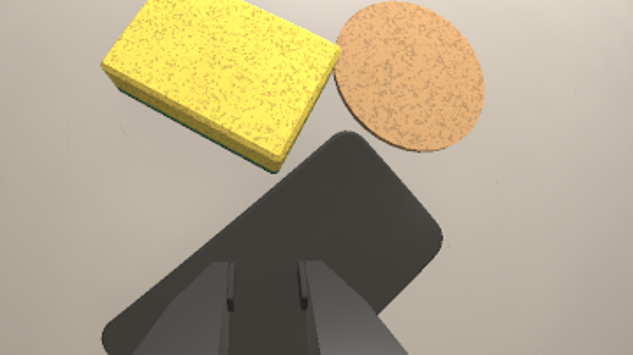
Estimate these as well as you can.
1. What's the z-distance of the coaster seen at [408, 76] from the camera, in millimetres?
Its depth is about 190 millimeters.
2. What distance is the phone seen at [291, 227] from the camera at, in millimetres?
163 millimeters from the camera.
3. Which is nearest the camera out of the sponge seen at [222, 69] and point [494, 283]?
The sponge seen at [222, 69] is closer to the camera.
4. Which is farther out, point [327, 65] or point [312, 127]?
I'd go with point [312, 127].
